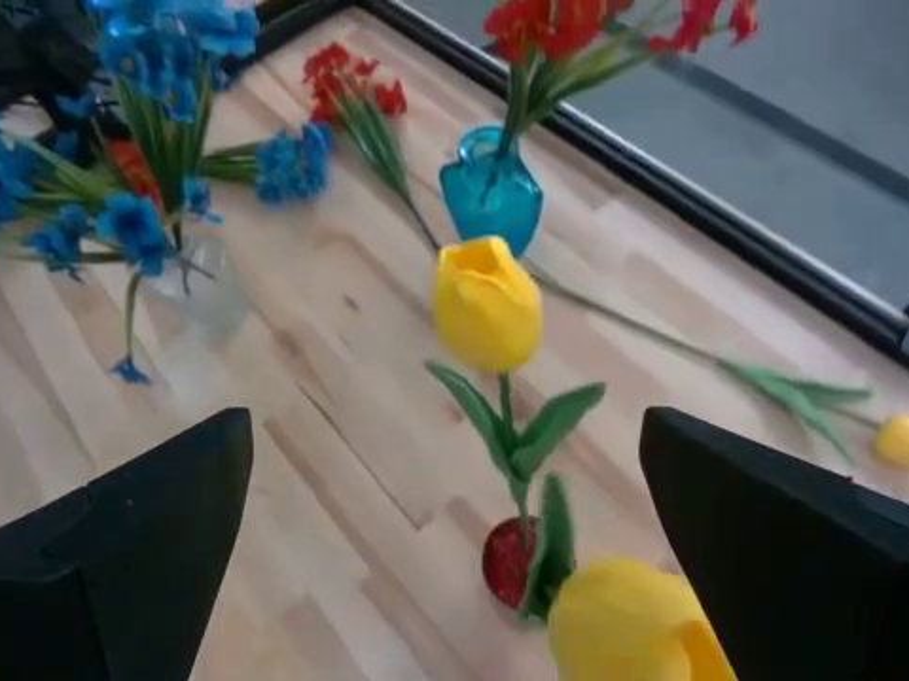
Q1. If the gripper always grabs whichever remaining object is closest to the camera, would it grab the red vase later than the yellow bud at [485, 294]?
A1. Yes

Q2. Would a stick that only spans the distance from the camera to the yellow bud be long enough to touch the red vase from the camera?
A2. No

